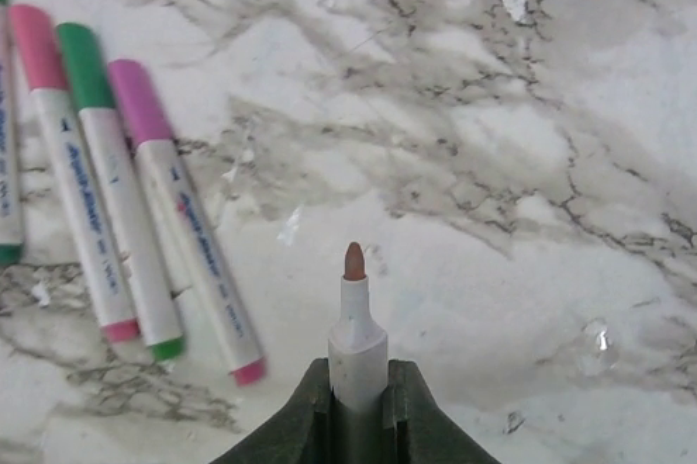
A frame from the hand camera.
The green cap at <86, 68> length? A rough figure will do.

About 30 millimetres.

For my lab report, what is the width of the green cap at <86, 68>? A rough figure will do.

About 13 millimetres.

